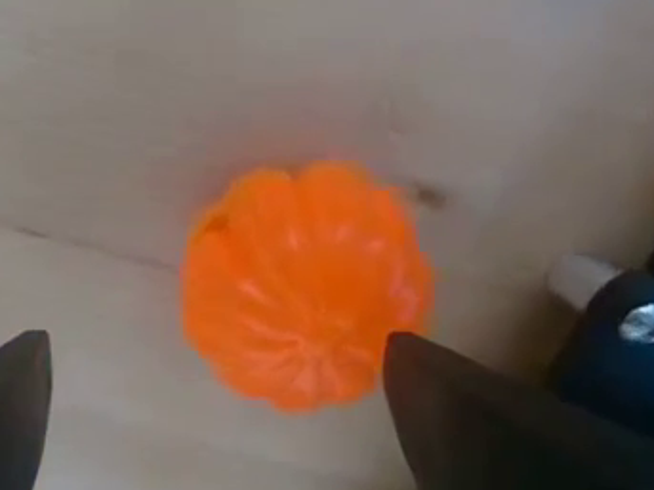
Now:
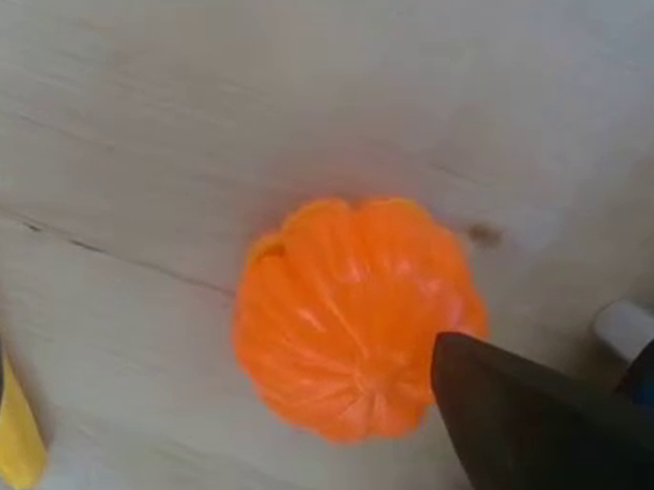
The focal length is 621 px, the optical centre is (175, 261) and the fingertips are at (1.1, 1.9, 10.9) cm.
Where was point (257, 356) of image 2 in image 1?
[205, 331]
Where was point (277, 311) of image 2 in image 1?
[220, 285]
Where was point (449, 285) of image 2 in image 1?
[390, 246]
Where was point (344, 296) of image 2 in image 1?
[284, 265]
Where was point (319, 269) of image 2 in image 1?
[259, 240]
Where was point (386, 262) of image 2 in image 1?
[325, 228]
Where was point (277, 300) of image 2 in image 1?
[220, 274]
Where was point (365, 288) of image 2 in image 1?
[305, 256]
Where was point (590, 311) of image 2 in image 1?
[543, 265]
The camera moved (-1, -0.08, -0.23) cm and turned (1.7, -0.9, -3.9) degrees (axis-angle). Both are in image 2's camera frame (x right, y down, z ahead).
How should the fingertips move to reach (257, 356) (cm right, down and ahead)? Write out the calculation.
Same point in image 1: (205, 331)
Lens distortion: small
With the camera's turn undone = (205, 331) rotated by (-1.7, 0.9, 3.9) degrees = (209, 352)
Parallax in x = 209 - 257 = -48 px
Pixels from centre = 209 - 175 = 34 px
Depth = (focal length * move right - pixels from centre * move ahead) / parallax = (621 * (-1) - 34 * (-0.23)) / (-48) = (-621 - (-7.82)) / (-48) = -613.18 / (-48) = 12.8 cm
Right of the camera = (x - centre x) * depth / focal length = (257 - 175) * 12.8 / 621 = 1.7 cm
Down from the camera = (y - centre y) * depth / focal length = (356 - 261) * 12.8 / 621 = 2.0 cm
From the fingertips = (right, down, depth) - fingertips = (1.7, 2.0, 12.8) - (1.1, 1.9, 10.9) = (0.6, 0.1, 1.9) cm
Between the fingers? no
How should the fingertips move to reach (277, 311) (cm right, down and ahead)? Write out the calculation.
Same point in image 1: (220, 285)
Lens distortion: small
With the camera's turn undone = (220, 285) rotated by (-1.7, 0.9, 3.9) degrees = (228, 307)
Parallax in x = 228 - 277 = -49 px
Pixels from centre = 228 - 175 = 53 px
Depth = (focal length * move right - pixels from centre * move ahead) / parallax = (621 * (-1) - 53 * (-0.23)) / (-49) = (-621 - (-12.19)) / (-49) = -608.81 / (-49) = 12.4 cm
Right of the camera = (x - centre x) * depth / focal length = (277 - 175) * 12.4 / 621 = 2.0 cm
Down from the camera = (y - centre y) * depth / focal length = (311 - 261) * 12.4 / 621 = 1.0 cm
From the fingertips = (right, down, depth) - fingertips = (2.0, 1.0, 12.4) - (1.1, 1.9, 10.9) = (0.9, -0.9, 1.5) cm
Between the fingers? no
